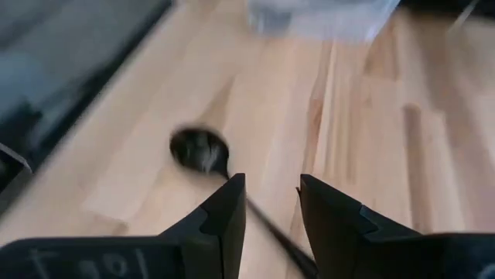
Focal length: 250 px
- tool tip to the black spoon along axis: 4.2 in
- gripper lateral delta to the black spoon: left: 2.3 in
